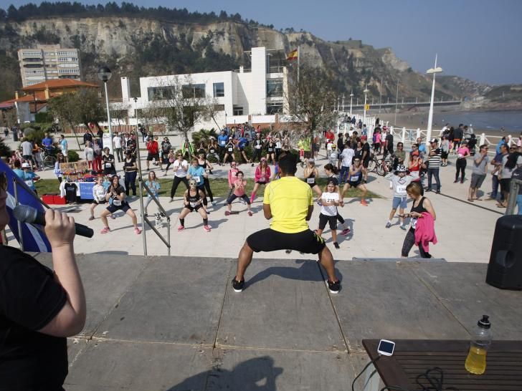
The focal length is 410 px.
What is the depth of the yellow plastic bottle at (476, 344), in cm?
216.0
